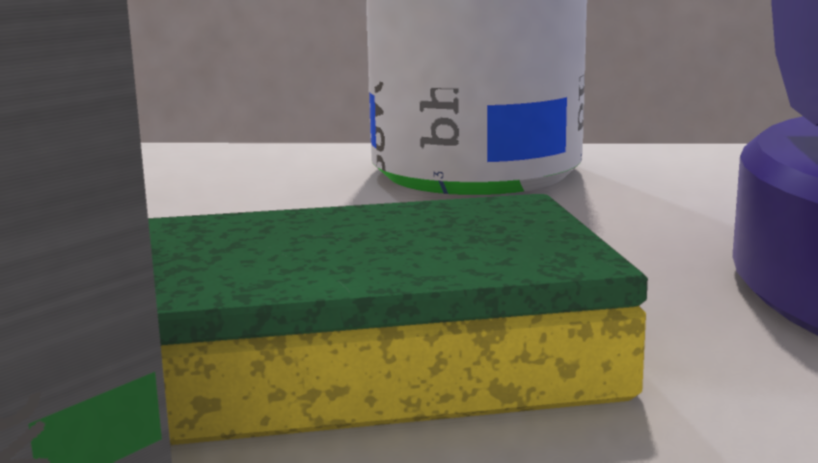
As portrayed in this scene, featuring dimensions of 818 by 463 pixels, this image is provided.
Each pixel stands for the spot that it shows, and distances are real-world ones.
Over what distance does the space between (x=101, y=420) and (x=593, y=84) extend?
671mm

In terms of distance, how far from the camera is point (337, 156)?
0.416 metres

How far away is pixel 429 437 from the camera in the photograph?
7.23 inches

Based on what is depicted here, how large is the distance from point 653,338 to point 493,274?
0.055 metres

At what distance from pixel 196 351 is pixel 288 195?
18.2 centimetres

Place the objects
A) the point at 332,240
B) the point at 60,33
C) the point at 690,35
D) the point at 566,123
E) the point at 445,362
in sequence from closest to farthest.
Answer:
1. the point at 60,33
2. the point at 445,362
3. the point at 332,240
4. the point at 566,123
5. the point at 690,35

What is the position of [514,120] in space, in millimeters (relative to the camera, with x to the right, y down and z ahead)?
(35, -37, 339)

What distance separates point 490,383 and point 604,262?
3.3cm

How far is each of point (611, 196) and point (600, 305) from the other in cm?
16.4

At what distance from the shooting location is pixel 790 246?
8.84 inches

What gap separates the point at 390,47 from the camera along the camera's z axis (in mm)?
345

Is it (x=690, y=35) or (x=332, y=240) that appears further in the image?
(x=690, y=35)

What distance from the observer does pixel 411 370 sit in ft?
0.605

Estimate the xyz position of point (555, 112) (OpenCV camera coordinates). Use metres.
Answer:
(0.050, -0.041, 0.346)

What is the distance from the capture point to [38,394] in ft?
0.448

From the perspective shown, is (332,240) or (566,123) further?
(566,123)

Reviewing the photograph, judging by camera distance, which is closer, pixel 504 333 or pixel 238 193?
pixel 504 333

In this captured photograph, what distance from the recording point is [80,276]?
0.139 meters

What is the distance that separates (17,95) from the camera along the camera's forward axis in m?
0.127

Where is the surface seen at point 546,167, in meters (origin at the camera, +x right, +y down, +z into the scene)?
(0.047, -0.022, 0.349)

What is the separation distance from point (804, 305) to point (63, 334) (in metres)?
0.158

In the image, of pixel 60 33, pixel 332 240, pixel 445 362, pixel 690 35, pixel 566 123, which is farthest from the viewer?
pixel 690 35

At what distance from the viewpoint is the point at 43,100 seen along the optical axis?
130 millimetres
